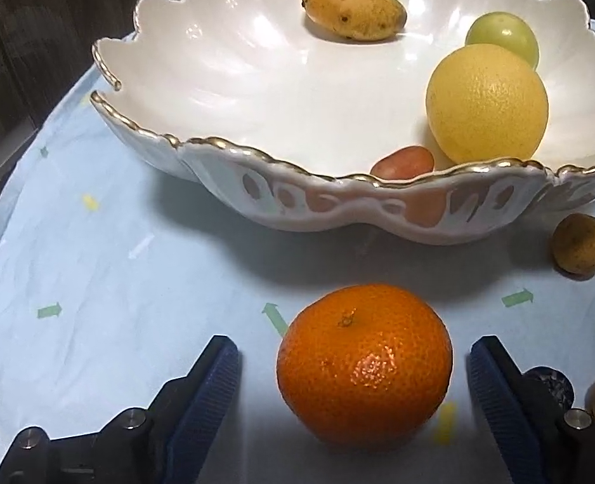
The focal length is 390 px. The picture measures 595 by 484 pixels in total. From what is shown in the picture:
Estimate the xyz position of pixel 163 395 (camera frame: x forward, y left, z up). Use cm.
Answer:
(8.6, 3.4, -3.7)

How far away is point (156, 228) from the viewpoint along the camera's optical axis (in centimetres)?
16.4

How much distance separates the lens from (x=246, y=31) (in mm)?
234

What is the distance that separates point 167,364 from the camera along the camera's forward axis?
0.412 ft

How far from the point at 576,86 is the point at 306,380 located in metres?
0.213

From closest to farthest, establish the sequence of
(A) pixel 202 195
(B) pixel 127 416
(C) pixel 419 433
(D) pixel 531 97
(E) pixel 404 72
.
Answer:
(B) pixel 127 416, (C) pixel 419 433, (D) pixel 531 97, (A) pixel 202 195, (E) pixel 404 72

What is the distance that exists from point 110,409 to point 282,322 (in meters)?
0.070

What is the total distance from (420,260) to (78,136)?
21.1 cm

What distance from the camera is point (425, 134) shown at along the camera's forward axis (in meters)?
0.180

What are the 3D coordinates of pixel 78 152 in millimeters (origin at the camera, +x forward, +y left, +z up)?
(202, 132, 52)

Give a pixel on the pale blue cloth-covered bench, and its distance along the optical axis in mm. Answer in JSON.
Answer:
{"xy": [105, 303], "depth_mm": 142}

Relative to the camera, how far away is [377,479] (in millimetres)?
97

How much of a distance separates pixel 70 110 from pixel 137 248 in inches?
5.95

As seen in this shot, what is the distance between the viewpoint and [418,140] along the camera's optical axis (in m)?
0.177

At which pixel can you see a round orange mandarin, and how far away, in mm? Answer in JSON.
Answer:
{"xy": [363, 364], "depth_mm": 85}

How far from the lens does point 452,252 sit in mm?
143

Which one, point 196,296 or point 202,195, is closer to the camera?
point 196,296

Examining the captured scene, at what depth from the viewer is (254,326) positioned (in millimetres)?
133

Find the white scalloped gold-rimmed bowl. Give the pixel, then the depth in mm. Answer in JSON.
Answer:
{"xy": [295, 195], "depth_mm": 94}

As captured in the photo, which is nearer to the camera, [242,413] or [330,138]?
[242,413]
